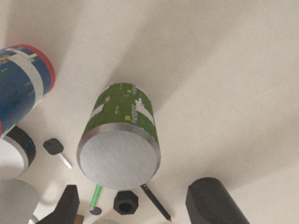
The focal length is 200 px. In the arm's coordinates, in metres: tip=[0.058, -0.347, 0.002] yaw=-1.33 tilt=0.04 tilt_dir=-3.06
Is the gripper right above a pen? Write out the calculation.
Pen: at (95, 197)
Going straight down, the gripper lands at: (132, 169)
Error right in the image ≈ -0.065 m
Error up in the image ≈ -0.155 m
Image right, in the arm's axes = (cos(yaw), sin(yaw)) = (cos(-1.33), sin(-1.33)) = (0.238, -0.971)
Image up, in the arm's axes = (-sin(yaw), cos(yaw)) = (0.971, 0.238)
Move = error right × image right + error up × image up = -0.065 × (0.238, -0.971) + (-0.155) × (0.971, 0.238) = (-0.166, 0.026) m
Goal = tip + move = (0.058, -0.347) + (-0.166, 0.026) = (-0.108, -0.321) m
Length of the move = √((-0.166)² + 0.026²) = 0.168 m
Lined up (within 0.02 m)? 0.168 ≥ 0.02, so no
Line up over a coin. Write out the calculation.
Coin: at (95, 211)
Going straight down, the gripper lands at: (132, 169)
Error right in the image ≈ -0.070 m
Error up in the image ≈ -0.204 m
Image right, in the arm's axes = (cos(yaw), sin(yaw)) = (cos(-1.33), sin(-1.33)) = (0.238, -0.971)
Image up, in the arm's axes = (-sin(yaw), cos(yaw)) = (0.971, 0.238)
Move = error right × image right + error up × image up = -0.070 × (0.238, -0.971) + (-0.204) × (0.971, 0.238) = (-0.215, 0.019) m
Goal = tip + move = (0.058, -0.347) + (-0.215, 0.019) = (-0.157, -0.328) m
Length of the move = √((-0.215)² + 0.019²) = 0.216 m
Lined up already (within 0.02 m)? 0.216 ≥ 0.02, so no
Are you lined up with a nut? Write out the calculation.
Nut: at (126, 198)
Going straight down, the gripper lands at: (132, 169)
Error right in the image ≈ -0.012 m
Error up in the image ≈ -0.148 m
Image right, in the arm's axes = (cos(yaw), sin(yaw)) = (cos(-1.33), sin(-1.33)) = (0.238, -0.971)
Image up, in the arm's axes = (-sin(yaw), cos(yaw)) = (0.971, 0.238)
Move = error right × image right + error up × image up = -0.012 × (0.238, -0.971) + (-0.148) × (0.971, 0.238) = (-0.147, -0.024) m
Goal = tip + move = (0.058, -0.347) + (-0.147, -0.024) = (-0.089, -0.371) m
Length of the move = √((-0.147)² + (-0.024)²) = 0.149 m
Lined up (within 0.02 m)? 0.149 ≥ 0.02, so no
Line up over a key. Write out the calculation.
Key: at (56, 149)
Going straight down, the gripper lands at: (132, 169)
Error right in the image ≈ -0.116 m
Error up in the image ≈ -0.058 m (measured parallel to the ground, though from here the point appears above the landing spot)
Image right, in the arm's axes = (cos(yaw), sin(yaw)) = (cos(-1.33), sin(-1.33)) = (0.238, -0.971)
Image up, in the arm's axes = (-sin(yaw), cos(yaw)) = (0.971, 0.238)
Move = error right × image right + error up × image up = -0.116 × (0.238, -0.971) + (-0.058) × (0.971, 0.238) = (-0.084, 0.099) m
Goal = tip + move = (0.058, -0.347) + (-0.084, 0.099) = (-0.026, -0.248) m
Length of the move = √((-0.084)² + 0.099²) = 0.130 m
Lined up already (within 0.02 m)? 0.130 ≥ 0.02, so no
